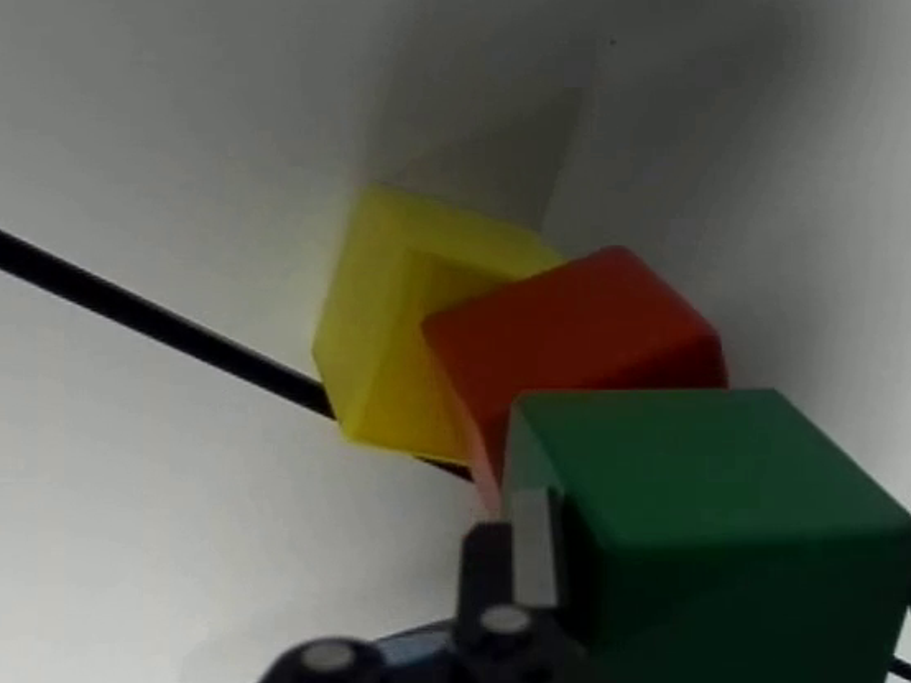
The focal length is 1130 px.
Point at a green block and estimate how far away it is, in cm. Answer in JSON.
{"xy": [739, 537], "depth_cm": 15.4}
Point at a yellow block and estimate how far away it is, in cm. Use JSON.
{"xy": [431, 254], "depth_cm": 24.3}
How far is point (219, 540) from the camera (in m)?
0.32
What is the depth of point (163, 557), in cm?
31.9
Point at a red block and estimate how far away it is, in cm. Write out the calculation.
Location: (584, 328)
Opposite edges: (455, 417), (700, 317)
Size in the image = sqrt((700 - 455)^2 + (417 - 317)^2) = 265 px
Real size ≈ 5.1 cm
Depth = focal length * real size / size in the image = 1130 * 5.1 / 265 = 21.7 cm
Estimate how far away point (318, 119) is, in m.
0.27
